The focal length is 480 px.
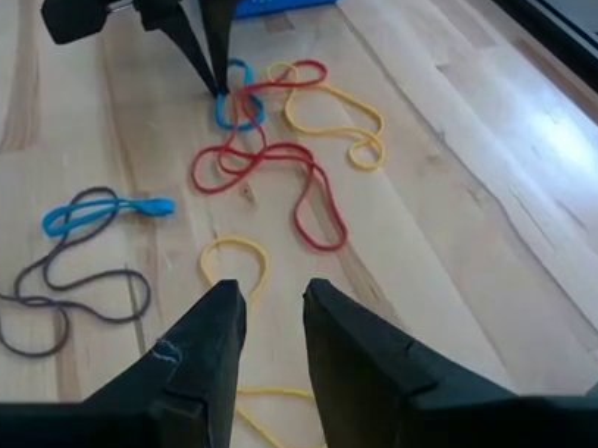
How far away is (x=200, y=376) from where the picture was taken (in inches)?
2.47

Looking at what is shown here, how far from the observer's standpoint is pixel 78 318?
0.248 meters

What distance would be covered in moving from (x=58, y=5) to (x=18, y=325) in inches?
7.54

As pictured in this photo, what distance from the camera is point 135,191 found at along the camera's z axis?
301 mm

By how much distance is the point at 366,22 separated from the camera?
1.398ft

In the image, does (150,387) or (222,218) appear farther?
(222,218)

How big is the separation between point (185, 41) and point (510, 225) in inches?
9.44

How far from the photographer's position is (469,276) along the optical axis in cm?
28.3

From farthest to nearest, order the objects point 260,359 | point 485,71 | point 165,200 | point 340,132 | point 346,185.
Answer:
point 485,71, point 340,132, point 346,185, point 165,200, point 260,359

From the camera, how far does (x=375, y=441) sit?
0.071 m

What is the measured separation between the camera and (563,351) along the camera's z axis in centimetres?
26.1

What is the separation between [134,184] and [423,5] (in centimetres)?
31.2

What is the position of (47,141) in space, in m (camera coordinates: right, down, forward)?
(-0.181, -0.059, 0.323)

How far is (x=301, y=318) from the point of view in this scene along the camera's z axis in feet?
0.852

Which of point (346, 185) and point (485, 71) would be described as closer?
point (346, 185)

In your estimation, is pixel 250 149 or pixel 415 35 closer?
pixel 250 149

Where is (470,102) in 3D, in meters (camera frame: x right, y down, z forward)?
(0.125, -0.090, 0.372)

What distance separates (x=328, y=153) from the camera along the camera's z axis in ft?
1.090

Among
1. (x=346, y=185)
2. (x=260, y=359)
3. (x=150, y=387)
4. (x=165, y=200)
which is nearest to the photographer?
(x=150, y=387)

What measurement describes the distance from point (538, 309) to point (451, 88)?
0.182 meters

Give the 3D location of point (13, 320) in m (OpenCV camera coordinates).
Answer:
(-0.156, 0.054, 0.244)

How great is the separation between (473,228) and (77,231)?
24.2 cm

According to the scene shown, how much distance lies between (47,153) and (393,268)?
0.244m
